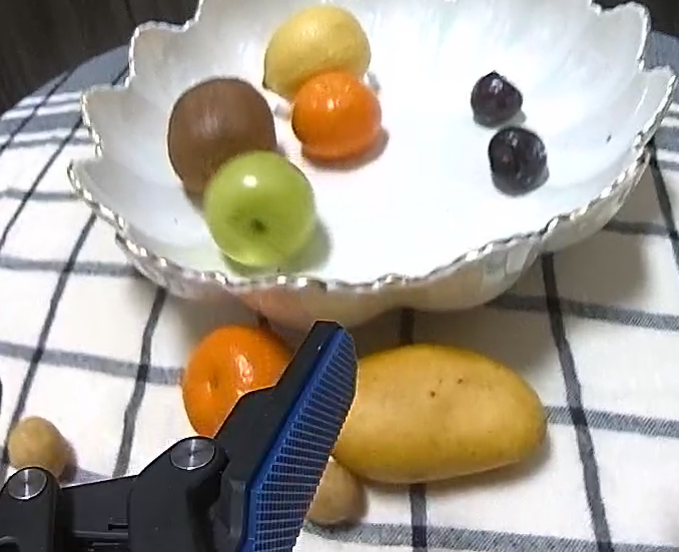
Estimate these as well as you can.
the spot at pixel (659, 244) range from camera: 253 millimetres
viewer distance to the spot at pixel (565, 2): 304 millimetres
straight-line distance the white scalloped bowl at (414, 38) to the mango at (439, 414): 258 millimetres
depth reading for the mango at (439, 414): 191 millimetres
